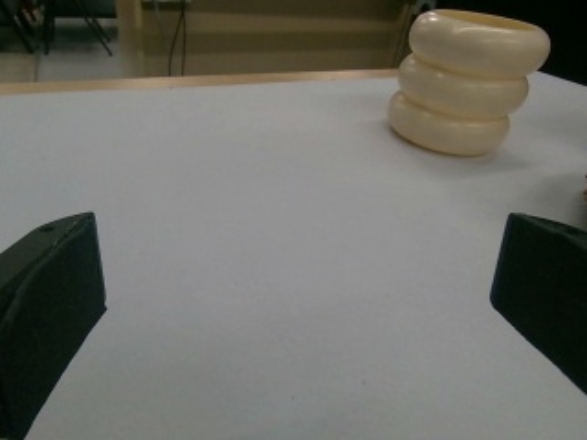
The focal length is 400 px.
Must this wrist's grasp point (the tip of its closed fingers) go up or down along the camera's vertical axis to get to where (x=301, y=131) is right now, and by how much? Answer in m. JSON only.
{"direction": "up", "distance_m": 0.081}

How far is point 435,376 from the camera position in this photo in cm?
16.7

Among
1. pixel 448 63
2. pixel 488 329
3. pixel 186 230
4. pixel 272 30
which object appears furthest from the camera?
pixel 272 30

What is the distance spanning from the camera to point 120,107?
347 mm

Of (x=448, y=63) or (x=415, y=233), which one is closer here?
(x=415, y=233)

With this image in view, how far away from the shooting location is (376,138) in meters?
0.364

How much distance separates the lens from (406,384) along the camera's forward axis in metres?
0.161

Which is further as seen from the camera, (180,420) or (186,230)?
(186,230)

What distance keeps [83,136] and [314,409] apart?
26.1 centimetres

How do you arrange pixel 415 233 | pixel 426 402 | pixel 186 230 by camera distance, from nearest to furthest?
pixel 426 402
pixel 186 230
pixel 415 233

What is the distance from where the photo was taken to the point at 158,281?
183 mm

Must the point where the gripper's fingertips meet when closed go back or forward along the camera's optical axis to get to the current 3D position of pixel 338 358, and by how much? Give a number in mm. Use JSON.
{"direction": "forward", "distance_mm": 53}

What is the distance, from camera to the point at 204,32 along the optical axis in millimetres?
1470

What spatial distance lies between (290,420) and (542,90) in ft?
1.971

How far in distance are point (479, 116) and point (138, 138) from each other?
27.0 cm

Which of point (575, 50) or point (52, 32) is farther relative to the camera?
point (52, 32)

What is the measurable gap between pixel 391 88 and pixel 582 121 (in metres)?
0.215

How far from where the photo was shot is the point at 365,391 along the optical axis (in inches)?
6.10

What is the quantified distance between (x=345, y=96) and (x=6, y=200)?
1.160ft

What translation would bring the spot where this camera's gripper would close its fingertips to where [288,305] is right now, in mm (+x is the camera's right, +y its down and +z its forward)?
(-1, 37, 73)

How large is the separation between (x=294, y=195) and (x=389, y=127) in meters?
0.170

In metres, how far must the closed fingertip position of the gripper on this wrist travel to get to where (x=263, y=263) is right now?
0.097

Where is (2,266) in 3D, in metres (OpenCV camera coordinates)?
(-0.048, 0.008, 0.061)

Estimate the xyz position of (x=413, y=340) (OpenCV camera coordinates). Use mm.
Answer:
(52, 53, 180)

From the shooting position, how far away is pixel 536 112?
491 mm

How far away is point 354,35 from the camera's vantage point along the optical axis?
1759 mm

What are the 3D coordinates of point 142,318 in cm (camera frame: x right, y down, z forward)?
(-6.5, 4.2, 16.4)
